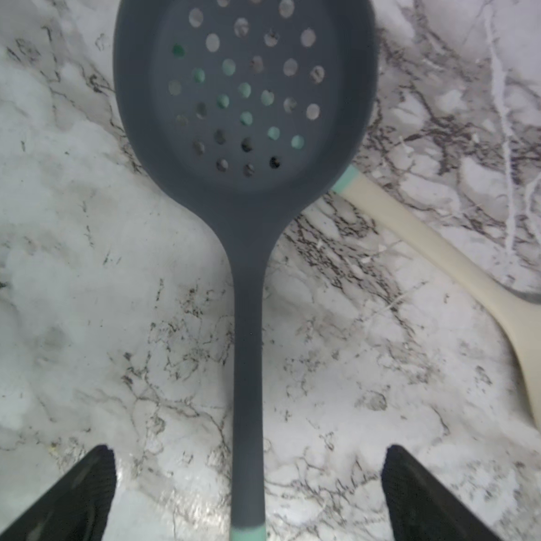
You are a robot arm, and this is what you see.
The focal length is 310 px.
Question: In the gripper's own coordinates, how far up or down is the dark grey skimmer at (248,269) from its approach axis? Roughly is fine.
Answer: up by 0.03 metres

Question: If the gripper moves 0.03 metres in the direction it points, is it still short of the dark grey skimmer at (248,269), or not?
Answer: yes

